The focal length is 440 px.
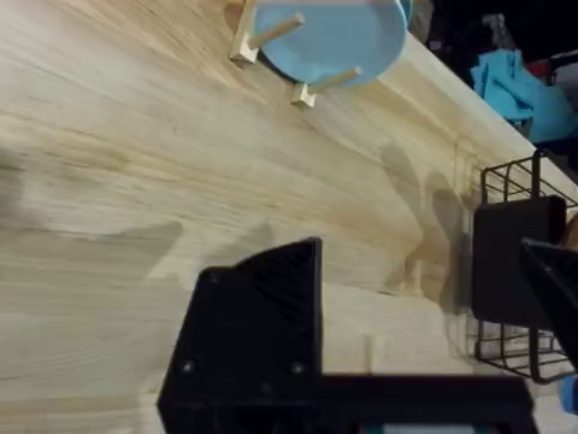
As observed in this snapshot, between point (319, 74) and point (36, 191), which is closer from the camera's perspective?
point (36, 191)

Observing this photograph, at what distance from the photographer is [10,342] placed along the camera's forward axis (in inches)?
9.78

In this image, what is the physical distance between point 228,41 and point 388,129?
8.40 inches

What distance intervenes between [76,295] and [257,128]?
7.22 inches

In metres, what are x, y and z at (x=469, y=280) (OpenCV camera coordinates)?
(0.251, 0.088, 0.592)

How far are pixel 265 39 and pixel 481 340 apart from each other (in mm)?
499

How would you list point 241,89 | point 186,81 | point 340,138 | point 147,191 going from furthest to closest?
1. point 340,138
2. point 241,89
3. point 186,81
4. point 147,191

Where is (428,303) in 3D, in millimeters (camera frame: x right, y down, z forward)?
(169, 104, 519)

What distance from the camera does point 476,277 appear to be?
1.705 feet

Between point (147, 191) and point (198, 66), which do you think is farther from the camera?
point (198, 66)

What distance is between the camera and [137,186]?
0.981ft

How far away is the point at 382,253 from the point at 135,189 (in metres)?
0.27

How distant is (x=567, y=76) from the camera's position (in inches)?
119.20

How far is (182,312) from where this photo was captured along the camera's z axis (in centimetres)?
31.3

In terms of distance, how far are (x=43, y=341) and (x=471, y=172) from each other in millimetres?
555

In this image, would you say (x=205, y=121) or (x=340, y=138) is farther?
(x=340, y=138)

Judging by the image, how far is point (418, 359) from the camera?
49.8 cm

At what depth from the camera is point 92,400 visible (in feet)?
0.89

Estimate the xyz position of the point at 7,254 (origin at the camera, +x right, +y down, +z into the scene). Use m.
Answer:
(-0.152, 0.021, 0.250)

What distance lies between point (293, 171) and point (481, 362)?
16.47 inches

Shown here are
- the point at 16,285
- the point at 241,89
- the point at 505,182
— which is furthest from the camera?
the point at 505,182

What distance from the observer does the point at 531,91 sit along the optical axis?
2.13 meters

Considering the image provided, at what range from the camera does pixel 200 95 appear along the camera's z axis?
334 mm
